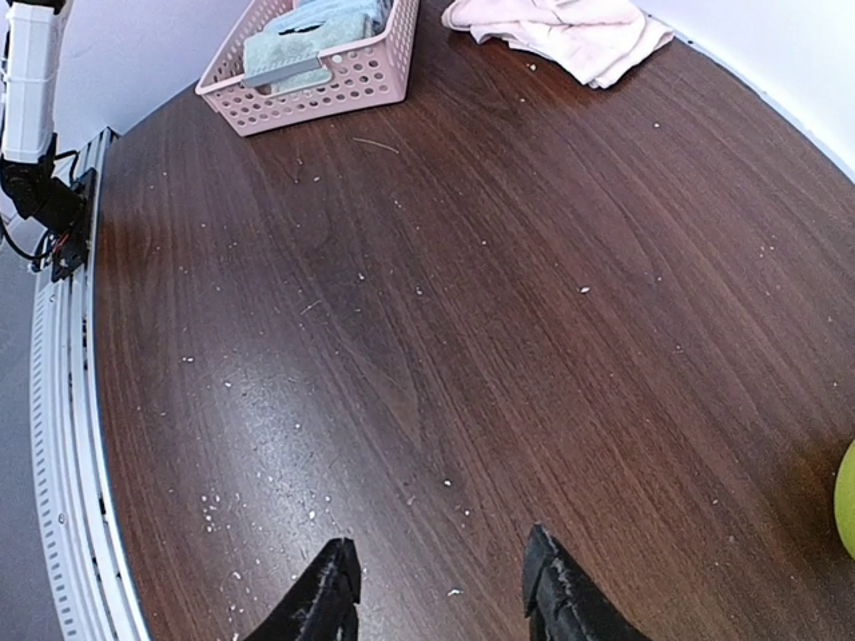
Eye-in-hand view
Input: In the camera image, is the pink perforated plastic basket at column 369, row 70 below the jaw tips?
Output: no
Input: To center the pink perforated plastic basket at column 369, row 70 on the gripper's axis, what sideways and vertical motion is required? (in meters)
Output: left 0.062 and up 0.146
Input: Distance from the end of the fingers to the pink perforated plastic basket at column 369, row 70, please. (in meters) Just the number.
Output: 0.395
